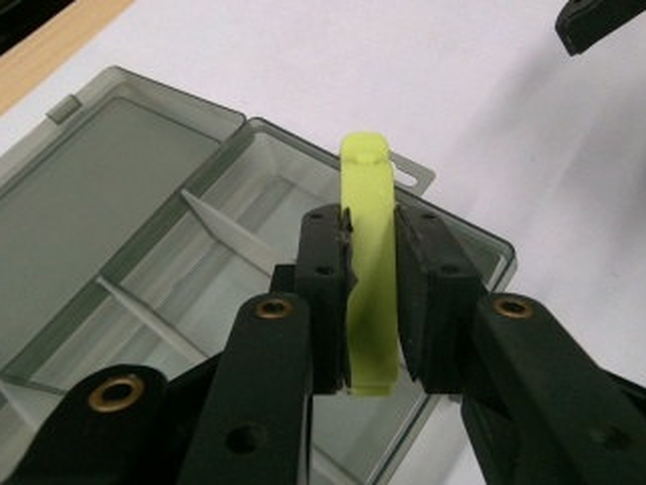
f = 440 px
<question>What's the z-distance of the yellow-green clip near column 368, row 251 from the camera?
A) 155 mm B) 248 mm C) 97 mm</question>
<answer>C</answer>
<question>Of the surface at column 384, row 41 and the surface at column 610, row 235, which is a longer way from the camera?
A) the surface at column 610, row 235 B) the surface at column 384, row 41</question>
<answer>B</answer>
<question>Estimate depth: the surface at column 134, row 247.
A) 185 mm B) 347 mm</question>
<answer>A</answer>
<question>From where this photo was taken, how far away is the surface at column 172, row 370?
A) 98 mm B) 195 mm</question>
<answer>B</answer>
